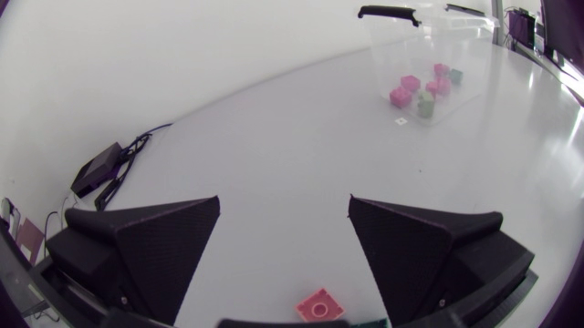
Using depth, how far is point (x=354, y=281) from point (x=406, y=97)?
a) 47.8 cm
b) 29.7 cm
b

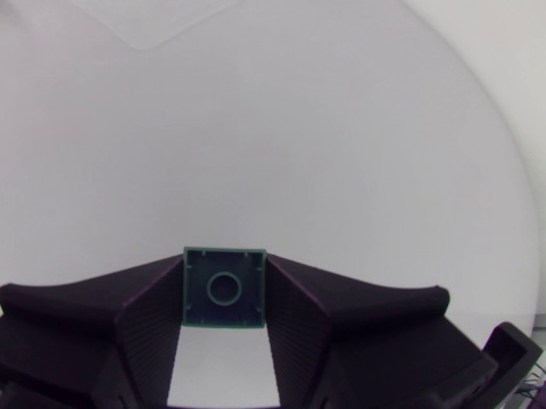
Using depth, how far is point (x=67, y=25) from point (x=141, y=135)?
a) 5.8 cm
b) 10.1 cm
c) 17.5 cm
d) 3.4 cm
c

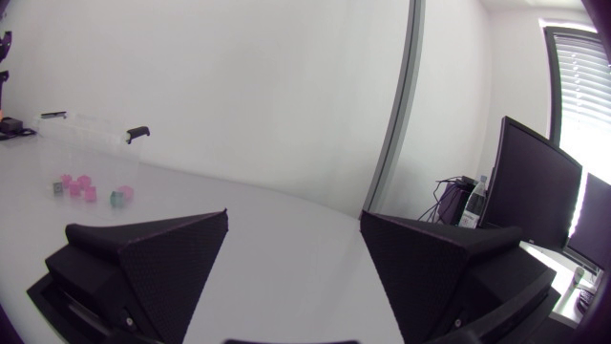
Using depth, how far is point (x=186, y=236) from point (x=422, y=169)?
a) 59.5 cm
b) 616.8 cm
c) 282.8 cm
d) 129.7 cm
d

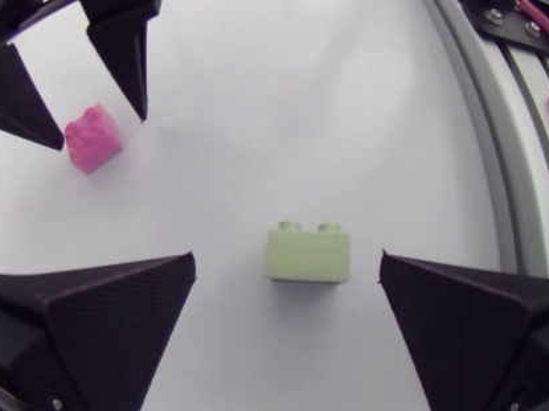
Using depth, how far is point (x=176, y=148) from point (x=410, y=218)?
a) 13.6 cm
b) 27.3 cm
a

